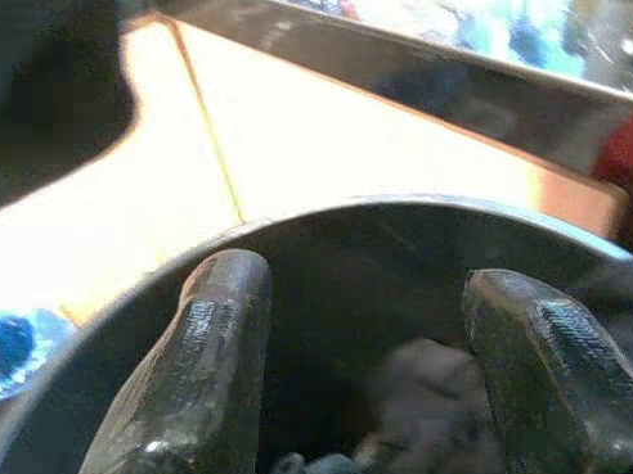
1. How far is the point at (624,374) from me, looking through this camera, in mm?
Estimated at 63 millimeters.
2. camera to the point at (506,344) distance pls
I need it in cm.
Close to 8 centimeters.
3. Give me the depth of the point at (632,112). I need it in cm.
That's 42 centimeters.
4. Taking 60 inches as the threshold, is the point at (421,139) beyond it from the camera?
No
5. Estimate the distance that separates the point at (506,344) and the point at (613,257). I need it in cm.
Roughly 17 centimeters in a straight line.
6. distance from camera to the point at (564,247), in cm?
23 centimeters.
